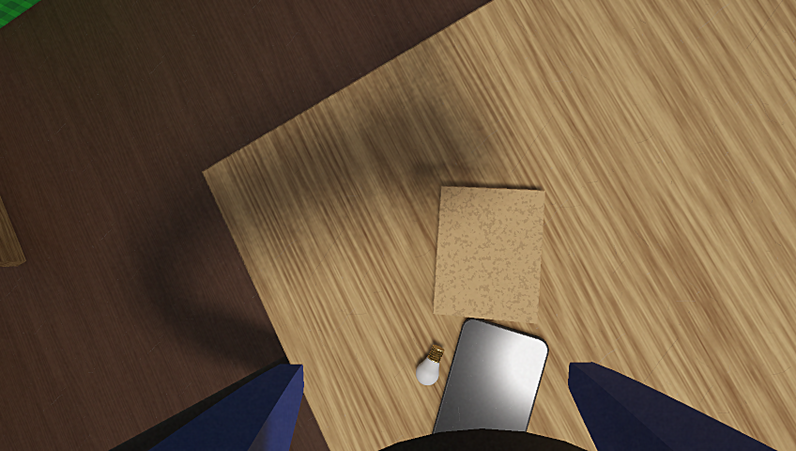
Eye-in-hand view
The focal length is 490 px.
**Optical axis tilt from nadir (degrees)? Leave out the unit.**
11

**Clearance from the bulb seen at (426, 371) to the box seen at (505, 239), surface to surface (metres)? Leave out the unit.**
0.029

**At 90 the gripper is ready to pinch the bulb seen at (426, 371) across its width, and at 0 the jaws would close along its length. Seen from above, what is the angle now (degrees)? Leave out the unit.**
65

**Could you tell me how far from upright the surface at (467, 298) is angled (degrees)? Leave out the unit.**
90

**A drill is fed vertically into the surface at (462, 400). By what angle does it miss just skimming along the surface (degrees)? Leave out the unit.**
90

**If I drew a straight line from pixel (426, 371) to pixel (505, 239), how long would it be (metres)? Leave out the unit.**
0.134

